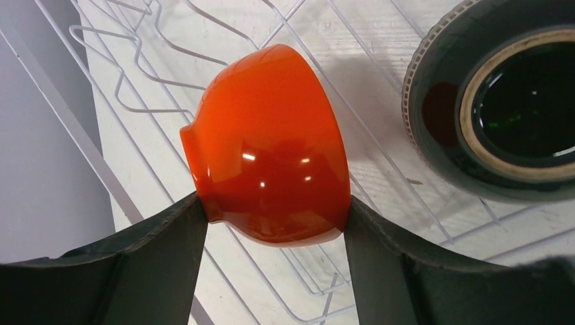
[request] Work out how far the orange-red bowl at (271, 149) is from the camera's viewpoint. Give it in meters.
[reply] 0.114 meters, roughly.
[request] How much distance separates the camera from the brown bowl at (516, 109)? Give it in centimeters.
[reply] About 10.8 centimeters.
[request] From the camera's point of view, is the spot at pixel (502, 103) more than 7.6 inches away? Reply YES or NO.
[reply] NO
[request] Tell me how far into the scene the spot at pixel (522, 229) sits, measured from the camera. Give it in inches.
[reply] Looks like 7.7 inches.
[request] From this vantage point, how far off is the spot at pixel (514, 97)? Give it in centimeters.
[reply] I'd estimate 10.8 centimeters.
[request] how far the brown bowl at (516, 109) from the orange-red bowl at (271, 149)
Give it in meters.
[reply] They're about 0.093 meters apart.
